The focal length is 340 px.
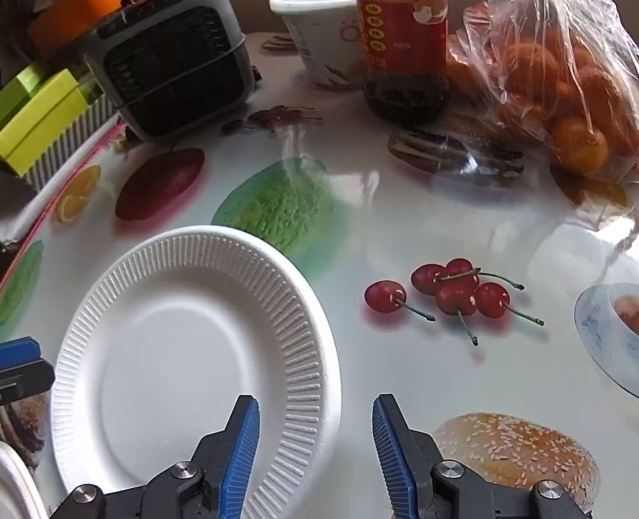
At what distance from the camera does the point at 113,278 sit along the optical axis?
17.8cm

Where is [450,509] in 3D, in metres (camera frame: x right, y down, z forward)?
(0.030, 0.054, 0.057)

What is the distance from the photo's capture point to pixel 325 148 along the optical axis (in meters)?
0.230

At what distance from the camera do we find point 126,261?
18.0 cm

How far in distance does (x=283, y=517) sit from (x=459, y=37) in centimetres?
33.2

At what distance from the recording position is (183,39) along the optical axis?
0.205 meters

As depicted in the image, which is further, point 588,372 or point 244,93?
point 244,93

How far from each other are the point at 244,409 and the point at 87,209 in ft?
0.882

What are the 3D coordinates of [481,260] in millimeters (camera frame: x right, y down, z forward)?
(82, -2, 161)

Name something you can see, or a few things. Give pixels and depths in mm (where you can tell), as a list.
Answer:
- large white ribbed paper plate (180,372): 150 mm
- red-labelled jar (398,21)

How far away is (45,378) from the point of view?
13.4cm

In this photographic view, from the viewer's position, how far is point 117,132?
33.5 centimetres

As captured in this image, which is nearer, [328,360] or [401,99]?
[328,360]

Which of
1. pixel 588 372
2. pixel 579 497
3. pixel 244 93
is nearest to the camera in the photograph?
pixel 579 497

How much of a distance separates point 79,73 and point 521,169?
624 millimetres

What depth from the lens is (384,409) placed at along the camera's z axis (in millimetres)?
97

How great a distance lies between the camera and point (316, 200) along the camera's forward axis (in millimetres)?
203
